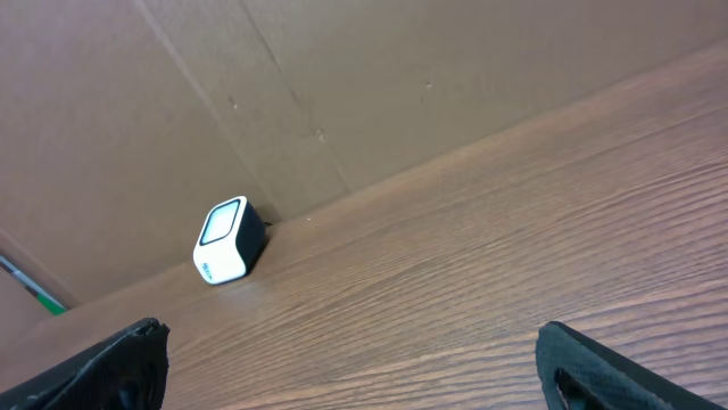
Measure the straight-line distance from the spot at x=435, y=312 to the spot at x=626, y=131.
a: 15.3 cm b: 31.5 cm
b: 31.5 cm
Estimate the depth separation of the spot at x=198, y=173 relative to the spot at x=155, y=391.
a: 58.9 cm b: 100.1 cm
a: 58.9 cm
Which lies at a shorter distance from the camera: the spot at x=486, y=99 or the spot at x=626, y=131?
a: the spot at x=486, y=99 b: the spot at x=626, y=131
b: the spot at x=626, y=131
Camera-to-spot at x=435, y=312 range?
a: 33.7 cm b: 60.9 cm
a: 33.7 cm
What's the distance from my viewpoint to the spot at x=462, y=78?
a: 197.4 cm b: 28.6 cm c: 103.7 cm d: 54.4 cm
d: 54.4 cm
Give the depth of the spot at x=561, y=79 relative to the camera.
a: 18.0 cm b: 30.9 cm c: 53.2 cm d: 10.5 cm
c: 53.2 cm
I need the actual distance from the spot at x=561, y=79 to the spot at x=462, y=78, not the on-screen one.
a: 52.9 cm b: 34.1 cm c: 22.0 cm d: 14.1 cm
d: 14.1 cm
